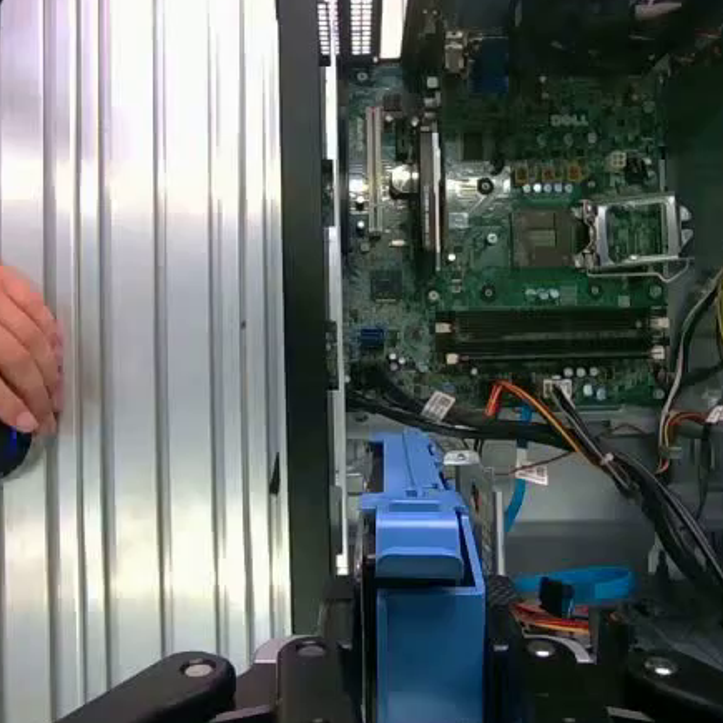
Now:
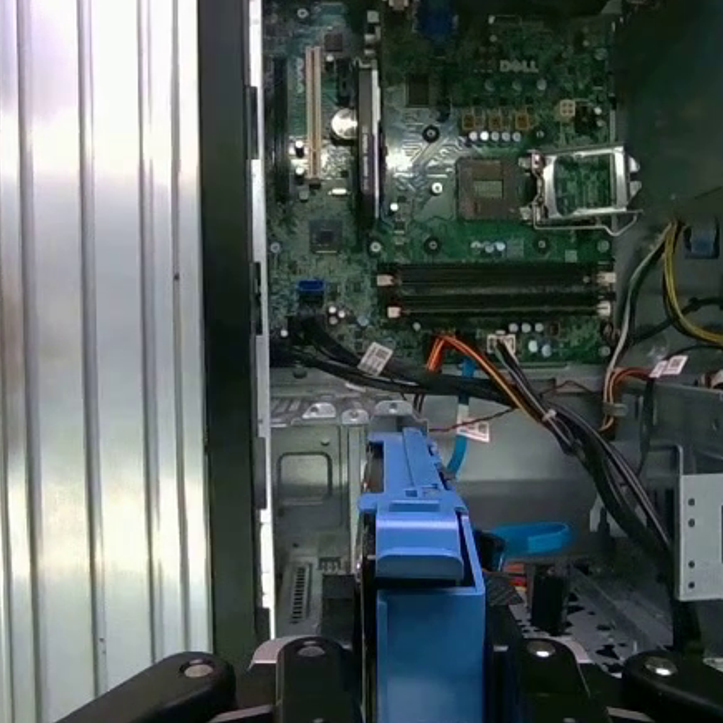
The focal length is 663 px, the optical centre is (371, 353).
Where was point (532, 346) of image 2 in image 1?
[587, 390]
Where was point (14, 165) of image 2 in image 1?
[94, 221]
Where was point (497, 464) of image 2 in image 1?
[556, 506]
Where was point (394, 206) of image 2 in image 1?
[451, 257]
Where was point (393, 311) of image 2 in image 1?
[451, 357]
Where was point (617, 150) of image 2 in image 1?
[668, 199]
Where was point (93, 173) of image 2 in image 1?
[167, 229]
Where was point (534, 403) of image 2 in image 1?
[591, 446]
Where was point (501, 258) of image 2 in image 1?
[555, 305]
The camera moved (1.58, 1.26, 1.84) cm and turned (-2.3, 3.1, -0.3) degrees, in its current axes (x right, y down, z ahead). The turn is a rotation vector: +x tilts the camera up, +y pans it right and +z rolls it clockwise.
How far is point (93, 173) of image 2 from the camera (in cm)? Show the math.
In image 1: (167, 229)
Lens distortion: small
With the camera's turn undone = (167, 229) rotated by (2.3, -3.1, 0.3) degrees = (126, 197)
Parallax in x = 126 − 93 = 33 px
Pixels from centre = 126 − 371 = -245 px
Depth = (focal length × move right − pixels from centre × move ahead) ÷ parallax = (663 × 1.58 − (-245) × 1.84) ÷ 33 = (1047.54 − (-450.8)) ÷ 33 = 1498.34 ÷ 33 = 45.4 cm
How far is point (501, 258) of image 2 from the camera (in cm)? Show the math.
In image 1: (555, 305)
Lens distortion: small
With the camera's turn undone = (555, 305) rotated by (2.3, -3.1, 0.3) degrees = (518, 280)
Parallax in y = 280 − 258 = 22 px
Pixels from centre = 280 − 353 = -73 px
Depth = (focal length × move down − pixels from centre × move ahead) ÷ parallax = (663 × 1.26 − (-73) × 1.84) ÷ 22 = (835.38 − (-134.32)) ÷ 22 = 969.7 ÷ 22 = 44.1 cm
